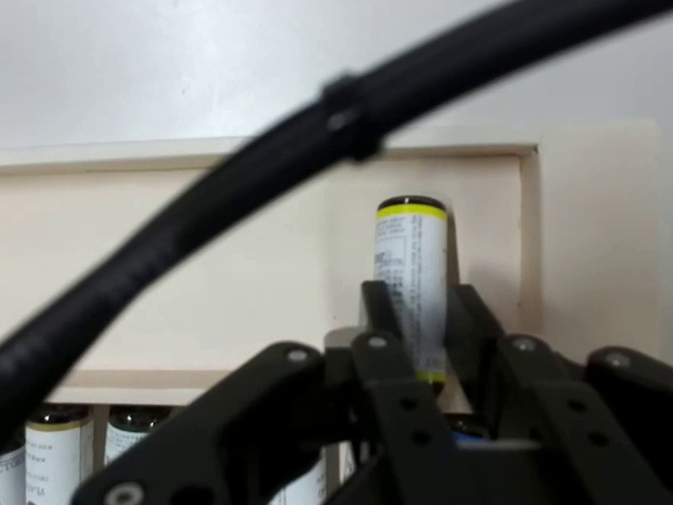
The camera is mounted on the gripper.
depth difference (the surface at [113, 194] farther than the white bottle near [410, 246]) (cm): 4.1
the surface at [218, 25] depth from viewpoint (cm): 20.7
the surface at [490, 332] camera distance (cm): 13.8
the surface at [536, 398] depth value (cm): 10.1
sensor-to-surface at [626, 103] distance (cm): 19.6
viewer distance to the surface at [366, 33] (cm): 20.2
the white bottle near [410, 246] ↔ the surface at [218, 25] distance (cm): 11.1
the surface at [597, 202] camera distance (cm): 17.6
